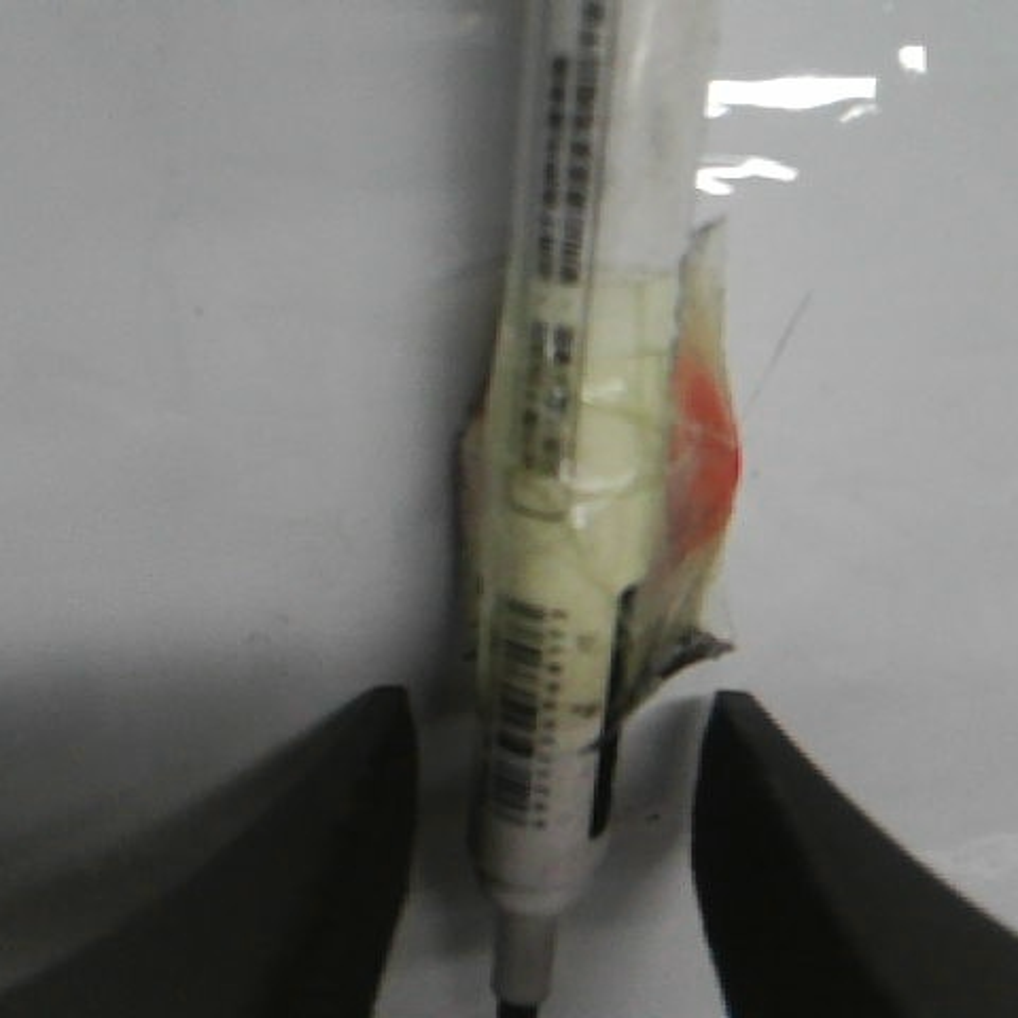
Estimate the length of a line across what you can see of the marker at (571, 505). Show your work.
True span ~ 2.0 cm
Edge pixels: (470, 496), (666, 514)
Span in the image = sqrt((666 - 470)**2 + (514 - 496)**2) = 197 px
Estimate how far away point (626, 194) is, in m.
0.08
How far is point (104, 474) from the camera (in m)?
0.11
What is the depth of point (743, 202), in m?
0.11
